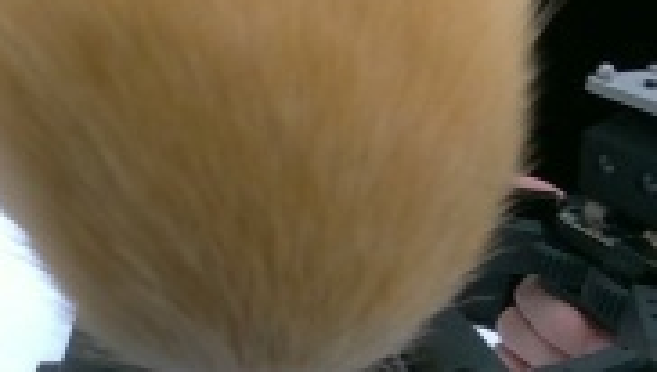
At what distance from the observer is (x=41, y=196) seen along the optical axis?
6.0 cm

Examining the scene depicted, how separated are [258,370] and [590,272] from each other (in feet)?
0.838

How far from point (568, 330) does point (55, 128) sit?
0.275 metres

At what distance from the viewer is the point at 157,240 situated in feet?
0.196

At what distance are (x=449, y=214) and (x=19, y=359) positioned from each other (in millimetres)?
356

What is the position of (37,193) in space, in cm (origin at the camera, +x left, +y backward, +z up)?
(2.3, -6.0, 0.0)

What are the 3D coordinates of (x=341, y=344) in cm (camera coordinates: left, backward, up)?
(-0.1, -6.6, -1.3)

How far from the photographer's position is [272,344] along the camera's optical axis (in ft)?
0.212

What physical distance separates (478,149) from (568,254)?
0.259 m

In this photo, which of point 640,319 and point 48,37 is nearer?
point 48,37

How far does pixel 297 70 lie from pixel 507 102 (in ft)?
0.058

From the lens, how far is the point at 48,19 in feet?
0.179

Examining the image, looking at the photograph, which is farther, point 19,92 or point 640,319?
point 640,319

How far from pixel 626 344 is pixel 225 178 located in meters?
0.248

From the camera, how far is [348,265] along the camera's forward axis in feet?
0.206

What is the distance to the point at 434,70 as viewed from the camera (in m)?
0.060

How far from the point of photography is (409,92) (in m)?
0.060

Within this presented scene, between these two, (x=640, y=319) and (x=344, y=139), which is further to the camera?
(x=640, y=319)

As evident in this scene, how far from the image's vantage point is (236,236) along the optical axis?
2.35 inches

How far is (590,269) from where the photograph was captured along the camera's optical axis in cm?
30.2

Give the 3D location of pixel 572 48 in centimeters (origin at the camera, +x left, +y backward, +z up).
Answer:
(-30.4, -110.4, 17.2)
